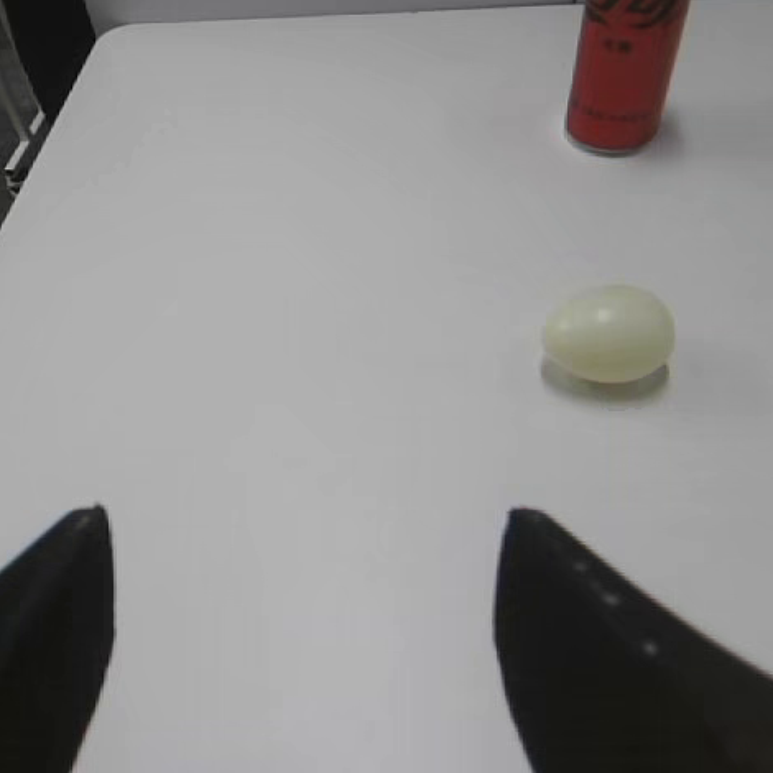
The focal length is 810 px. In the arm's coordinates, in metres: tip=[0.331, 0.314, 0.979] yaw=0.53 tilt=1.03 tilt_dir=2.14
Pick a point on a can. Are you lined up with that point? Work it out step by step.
Can: at (627, 63)
Going straight down, the gripper lands: below the image
Error right in the image: about 0.173 m
Error up in the image: about 0.348 m
Image right, in the arm's axes = (cos(yaw), sin(yaw)) = (cos(0.53), sin(0.53)) = (0.863, 0.506)
Image up, in the arm's axes = (-sin(yaw), cos(yaw)) = (-0.506, 0.863)
Move = error right * image right + error up * image up = 0.173 * (0.863, 0.506) + 0.348 * (-0.506, 0.863) = (-0.027, 0.388) m
Target = tip + move = (0.331, 0.314) + (-0.027, 0.388) = (0.304, 0.702) m
Length of the move = sqrt((-0.027)^2 + 0.388^2) = 0.389 m
Lined up (within 0.02 m)? 0.389 >= 0.02, so no
